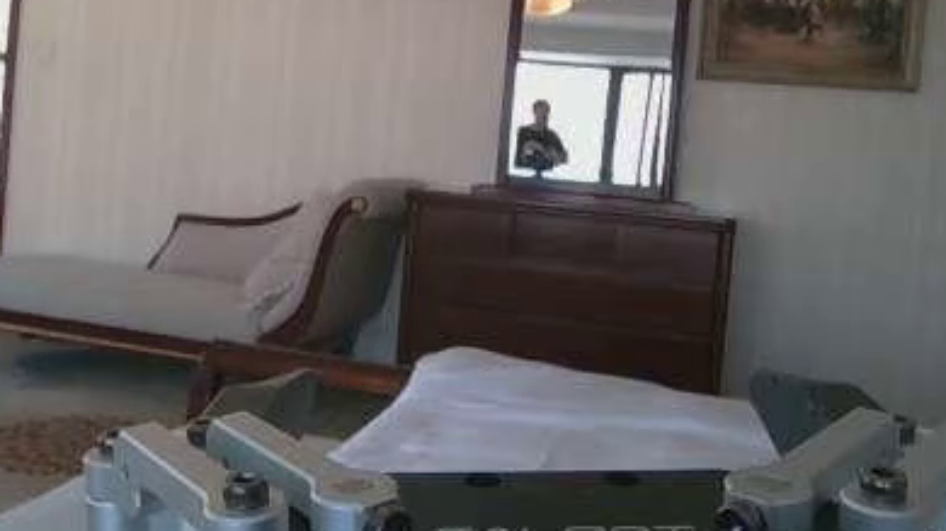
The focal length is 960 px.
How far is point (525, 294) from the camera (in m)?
3.339
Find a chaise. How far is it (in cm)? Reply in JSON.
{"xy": [129, 294], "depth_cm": 353.8}
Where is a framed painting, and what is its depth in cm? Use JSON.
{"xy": [813, 6], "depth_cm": 355.8}
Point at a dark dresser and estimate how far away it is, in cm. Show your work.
Pixel: (568, 284)
Edge pixels: (403, 269), (727, 302)
Apparent span = sqrt((727 - 403)^2 + (302 - 269)^2) = 326 px
Real span: about 113.1 cm
Depth = focal length * real span / apparent span = 960 * 113.1 / 326 = 333.1 cm
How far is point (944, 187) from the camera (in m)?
3.461
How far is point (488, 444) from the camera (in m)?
1.339
